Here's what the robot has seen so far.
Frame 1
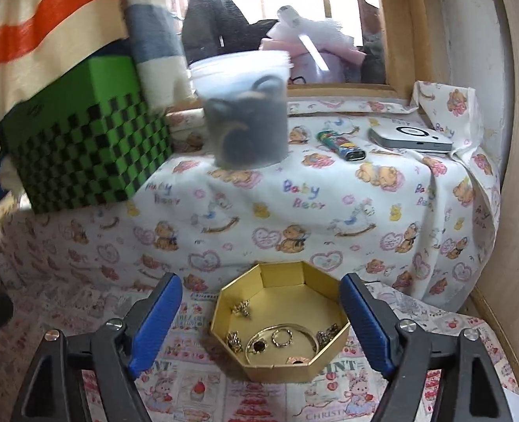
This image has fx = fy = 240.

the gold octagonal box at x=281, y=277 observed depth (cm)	26.4
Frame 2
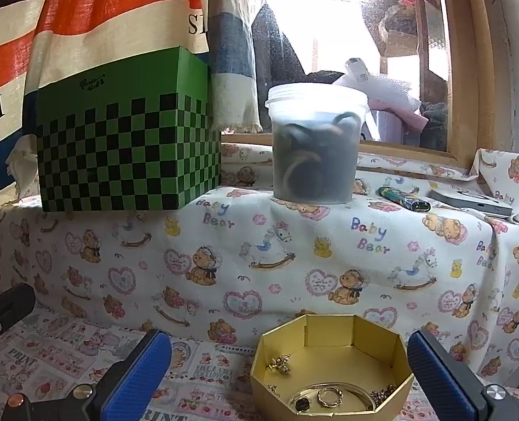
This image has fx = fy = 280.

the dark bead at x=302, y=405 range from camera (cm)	17.8
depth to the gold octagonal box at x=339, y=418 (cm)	13.1
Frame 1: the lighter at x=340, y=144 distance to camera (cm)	22.7
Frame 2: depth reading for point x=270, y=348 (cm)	22.8
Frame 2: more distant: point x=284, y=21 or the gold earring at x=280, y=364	point x=284, y=21
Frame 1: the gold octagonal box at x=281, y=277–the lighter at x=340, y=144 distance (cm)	15.6
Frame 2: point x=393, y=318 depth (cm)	23.9
